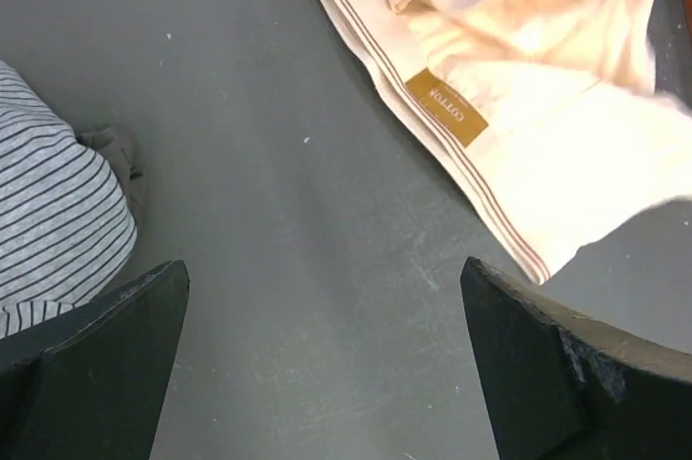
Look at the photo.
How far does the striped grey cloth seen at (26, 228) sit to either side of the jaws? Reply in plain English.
Just about 5.6 in left.
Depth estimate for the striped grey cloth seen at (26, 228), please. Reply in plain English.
Approximately 9.2 in.
